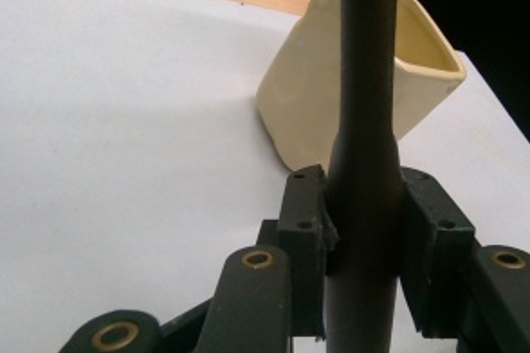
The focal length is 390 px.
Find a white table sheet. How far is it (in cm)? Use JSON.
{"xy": [110, 171], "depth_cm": 20.6}
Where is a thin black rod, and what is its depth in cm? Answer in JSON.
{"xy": [363, 193], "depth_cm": 9.0}
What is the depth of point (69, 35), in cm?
23.9
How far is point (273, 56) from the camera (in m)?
0.339
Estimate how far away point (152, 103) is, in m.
0.244
